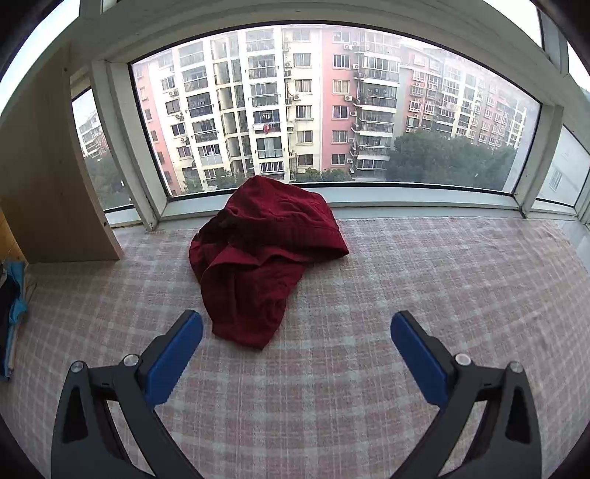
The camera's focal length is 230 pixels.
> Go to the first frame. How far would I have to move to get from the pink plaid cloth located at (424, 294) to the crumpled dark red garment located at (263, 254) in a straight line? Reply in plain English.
The distance is about 197mm.
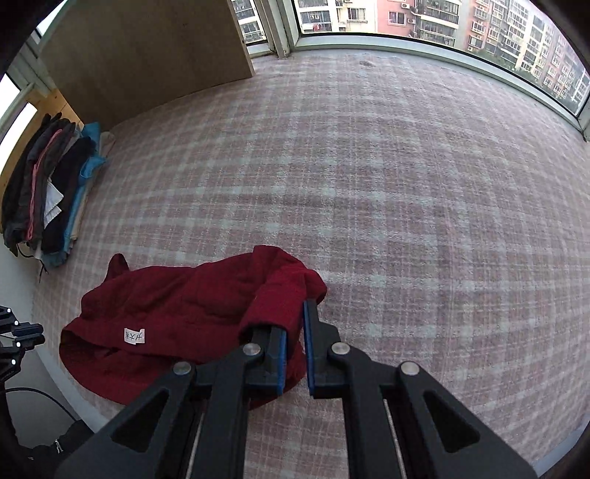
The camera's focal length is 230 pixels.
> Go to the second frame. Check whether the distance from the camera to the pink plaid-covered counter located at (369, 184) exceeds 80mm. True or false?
true
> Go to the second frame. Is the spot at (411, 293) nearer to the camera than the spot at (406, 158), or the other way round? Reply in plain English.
The spot at (411, 293) is closer.
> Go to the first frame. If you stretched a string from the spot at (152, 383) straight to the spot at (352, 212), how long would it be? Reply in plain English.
It's about 339mm.
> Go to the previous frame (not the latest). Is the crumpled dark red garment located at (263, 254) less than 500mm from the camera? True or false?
true
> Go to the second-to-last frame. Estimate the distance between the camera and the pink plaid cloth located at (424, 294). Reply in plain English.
Its depth is about 239mm.
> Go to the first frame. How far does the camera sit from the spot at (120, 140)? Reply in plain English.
That's 228mm.
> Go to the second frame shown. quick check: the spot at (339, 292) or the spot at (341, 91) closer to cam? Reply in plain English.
The spot at (339, 292), it seems.
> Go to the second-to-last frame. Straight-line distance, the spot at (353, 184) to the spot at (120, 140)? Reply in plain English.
Roughly 374mm in a straight line.
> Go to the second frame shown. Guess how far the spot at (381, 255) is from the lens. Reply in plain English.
Close to 171mm.
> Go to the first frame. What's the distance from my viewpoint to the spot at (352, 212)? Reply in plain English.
It's 348mm away.
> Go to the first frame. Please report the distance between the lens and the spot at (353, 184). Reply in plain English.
It's roughly 357mm from the lens.
